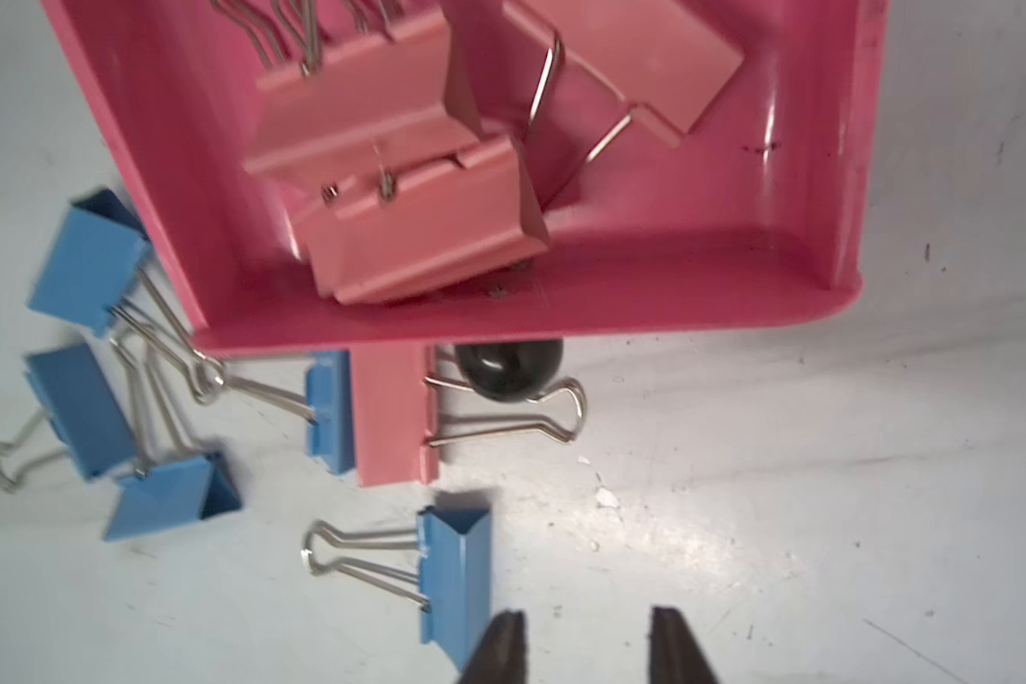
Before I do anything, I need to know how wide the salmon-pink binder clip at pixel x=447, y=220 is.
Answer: Approx. 30 millimeters.
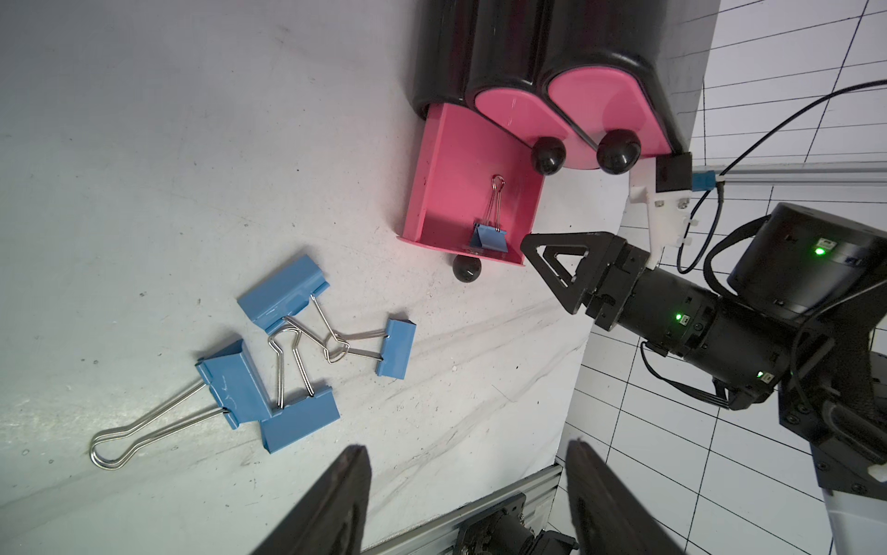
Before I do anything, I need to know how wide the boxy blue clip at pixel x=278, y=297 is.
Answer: Approx. 31 millimeters.
